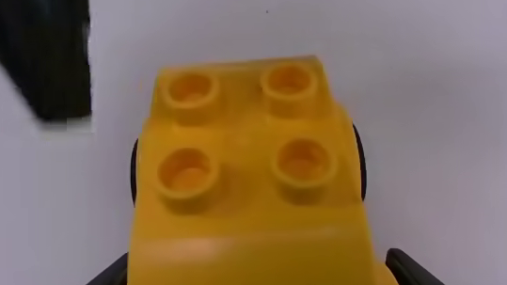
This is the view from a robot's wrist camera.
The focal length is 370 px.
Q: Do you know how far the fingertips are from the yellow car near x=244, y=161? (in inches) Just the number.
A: 1.7
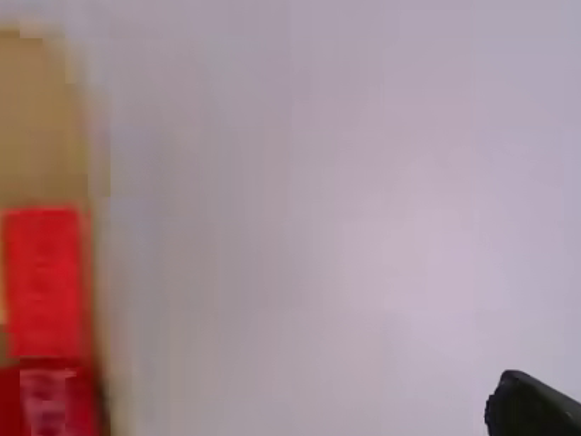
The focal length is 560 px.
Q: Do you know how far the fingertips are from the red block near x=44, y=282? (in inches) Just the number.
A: 6.1
